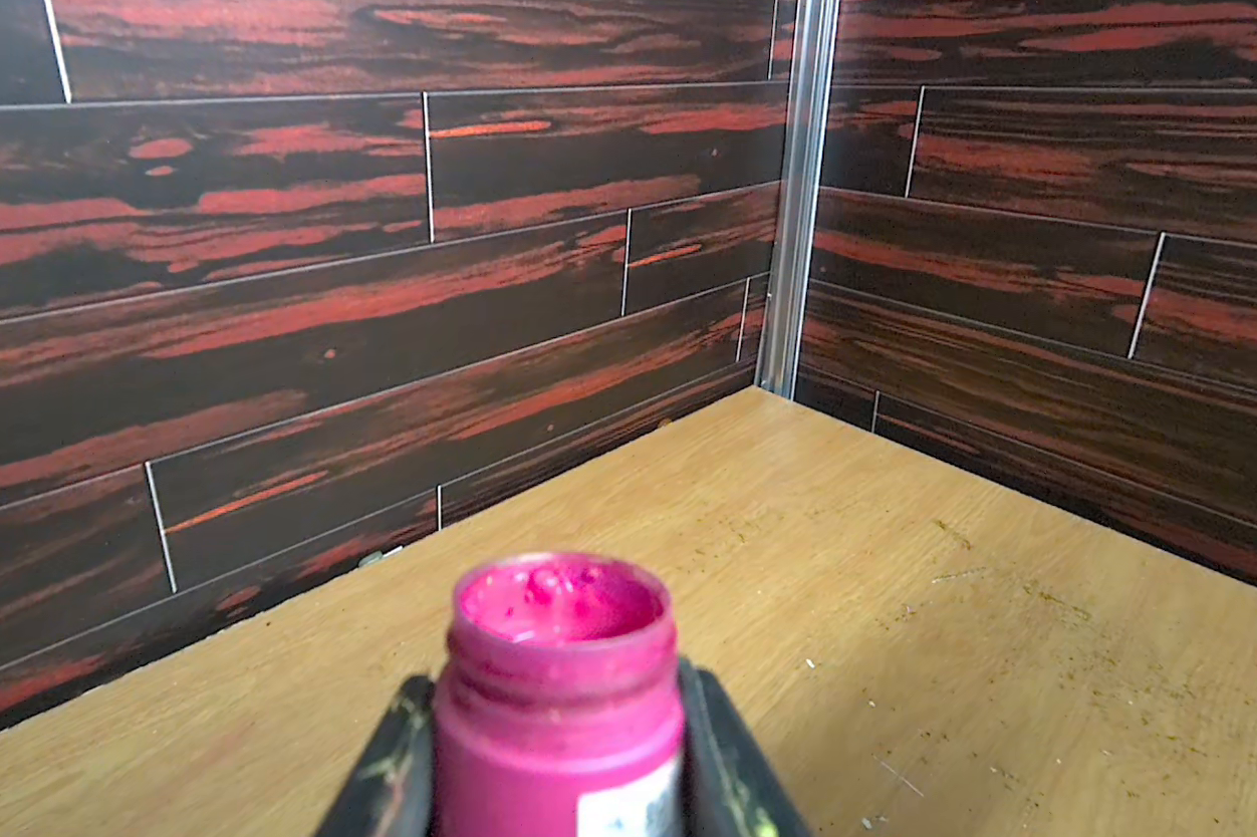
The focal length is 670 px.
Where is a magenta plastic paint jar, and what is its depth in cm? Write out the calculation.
Position in the image: (558, 703)
Opposite edges: (436, 732), (682, 736)
Size in pixels = sqrt((682 - 436)^2 + (736 - 732)^2) = 246 px
True size ≈ 2.8 cm
Distance = focal length * true size / size in pixels = 670 * 2.8 / 246 = 7.6 cm
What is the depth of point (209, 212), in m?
0.44
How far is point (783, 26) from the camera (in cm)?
76.3
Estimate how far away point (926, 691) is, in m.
0.46
